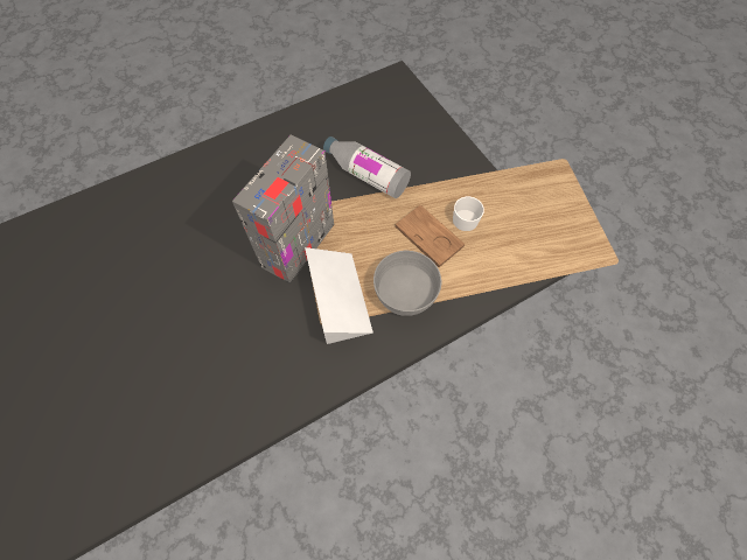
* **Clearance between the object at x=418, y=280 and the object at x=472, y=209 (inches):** 4
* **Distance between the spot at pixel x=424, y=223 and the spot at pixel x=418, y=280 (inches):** 4
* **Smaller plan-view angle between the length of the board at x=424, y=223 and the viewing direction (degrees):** 42
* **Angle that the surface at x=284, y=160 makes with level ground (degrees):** 0
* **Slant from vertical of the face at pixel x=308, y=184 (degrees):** 0
